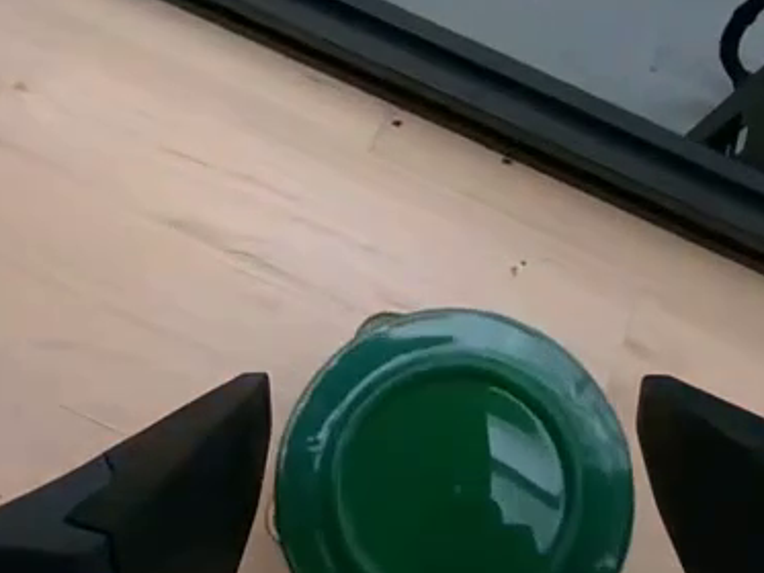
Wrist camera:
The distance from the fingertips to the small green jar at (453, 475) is 3 centimeters.
